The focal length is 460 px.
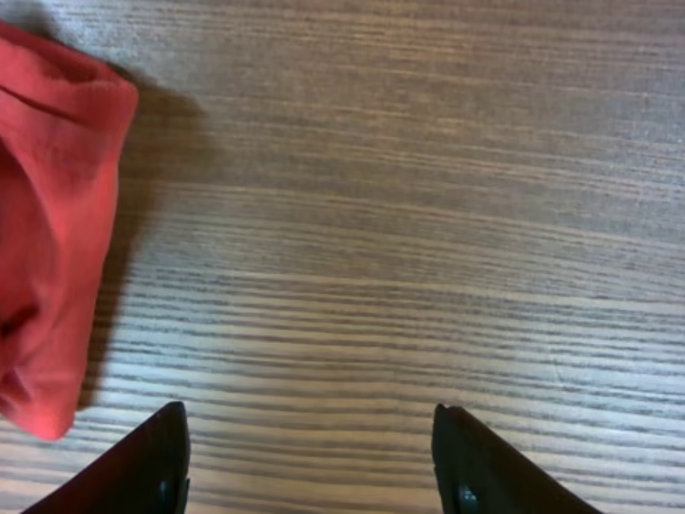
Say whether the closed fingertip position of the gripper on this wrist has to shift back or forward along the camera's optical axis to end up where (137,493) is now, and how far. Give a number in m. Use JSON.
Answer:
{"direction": "back", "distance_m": 0.028}

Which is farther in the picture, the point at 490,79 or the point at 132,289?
the point at 132,289

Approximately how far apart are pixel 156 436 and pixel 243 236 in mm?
118

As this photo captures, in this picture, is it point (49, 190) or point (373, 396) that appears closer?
point (49, 190)

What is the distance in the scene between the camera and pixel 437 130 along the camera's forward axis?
0.170m

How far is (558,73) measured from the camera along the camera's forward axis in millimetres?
162

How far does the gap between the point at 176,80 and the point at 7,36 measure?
5.8 cm

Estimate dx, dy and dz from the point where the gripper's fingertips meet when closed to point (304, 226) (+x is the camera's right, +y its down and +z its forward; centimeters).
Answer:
(-1.1, -4.7, 8.9)

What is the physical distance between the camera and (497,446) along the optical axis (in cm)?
7.4

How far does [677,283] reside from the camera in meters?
0.182

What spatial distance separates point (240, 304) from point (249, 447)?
0.240 feet

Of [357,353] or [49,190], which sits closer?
[49,190]

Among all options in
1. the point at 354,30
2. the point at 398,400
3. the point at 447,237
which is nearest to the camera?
the point at 354,30

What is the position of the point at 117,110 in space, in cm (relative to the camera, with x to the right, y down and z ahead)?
(-7.5, -4.9, 14.9)

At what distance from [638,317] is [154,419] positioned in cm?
18.4

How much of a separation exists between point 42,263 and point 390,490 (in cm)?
17.9

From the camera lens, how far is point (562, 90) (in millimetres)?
164

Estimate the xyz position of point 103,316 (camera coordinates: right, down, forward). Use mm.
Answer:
(-107, 26, 201)

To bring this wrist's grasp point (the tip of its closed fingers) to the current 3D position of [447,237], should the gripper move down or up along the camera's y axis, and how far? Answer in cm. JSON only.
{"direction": "up", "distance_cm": 4.2}

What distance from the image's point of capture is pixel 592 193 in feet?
0.569

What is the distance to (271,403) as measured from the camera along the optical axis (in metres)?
0.209

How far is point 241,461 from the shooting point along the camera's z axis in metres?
0.220

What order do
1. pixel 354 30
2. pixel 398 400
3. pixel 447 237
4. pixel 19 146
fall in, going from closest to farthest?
pixel 19 146, pixel 354 30, pixel 447 237, pixel 398 400

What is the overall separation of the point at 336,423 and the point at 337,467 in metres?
0.025

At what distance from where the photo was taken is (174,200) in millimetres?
183

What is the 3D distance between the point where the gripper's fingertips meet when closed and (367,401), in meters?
0.116

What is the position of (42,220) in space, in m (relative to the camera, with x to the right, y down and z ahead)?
(-0.103, -0.012, 0.153)
